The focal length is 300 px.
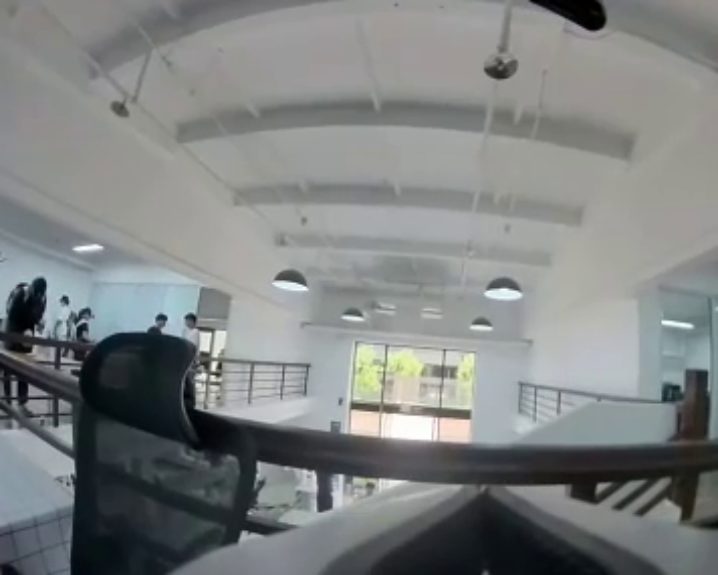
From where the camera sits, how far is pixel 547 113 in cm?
248.0

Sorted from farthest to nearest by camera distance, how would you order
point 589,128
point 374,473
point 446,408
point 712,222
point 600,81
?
point 446,408 > point 589,128 > point 600,81 > point 712,222 > point 374,473

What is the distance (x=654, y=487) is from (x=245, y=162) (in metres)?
5.856

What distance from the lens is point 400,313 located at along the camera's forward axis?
583.9cm

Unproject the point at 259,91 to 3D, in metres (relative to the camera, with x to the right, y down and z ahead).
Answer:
(-1.153, -2.035, 3.169)

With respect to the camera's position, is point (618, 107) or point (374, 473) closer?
point (374, 473)

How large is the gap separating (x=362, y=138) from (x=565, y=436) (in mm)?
3657

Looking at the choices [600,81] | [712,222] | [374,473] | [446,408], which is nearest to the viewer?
[374,473]

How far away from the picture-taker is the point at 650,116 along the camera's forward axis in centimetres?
188.4

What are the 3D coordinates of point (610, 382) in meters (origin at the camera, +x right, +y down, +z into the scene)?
(2.912, 1.091, 2.637)

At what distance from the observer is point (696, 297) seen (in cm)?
216.8

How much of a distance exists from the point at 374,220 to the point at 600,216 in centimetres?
345.4

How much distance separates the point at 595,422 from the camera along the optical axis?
147.8cm

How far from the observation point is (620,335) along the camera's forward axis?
2576mm

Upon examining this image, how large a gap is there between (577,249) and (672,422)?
3.128m

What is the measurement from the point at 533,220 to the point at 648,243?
1.846 m

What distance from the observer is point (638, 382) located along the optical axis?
212.8cm

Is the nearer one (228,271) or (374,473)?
(374,473)

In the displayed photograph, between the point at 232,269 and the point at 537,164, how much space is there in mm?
4791

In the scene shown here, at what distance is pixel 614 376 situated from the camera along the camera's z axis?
101.69 inches

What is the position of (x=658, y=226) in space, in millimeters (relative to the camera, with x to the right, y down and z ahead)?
(2717, -725, 1959)

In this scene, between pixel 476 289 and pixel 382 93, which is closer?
pixel 382 93

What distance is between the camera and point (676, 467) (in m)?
0.324
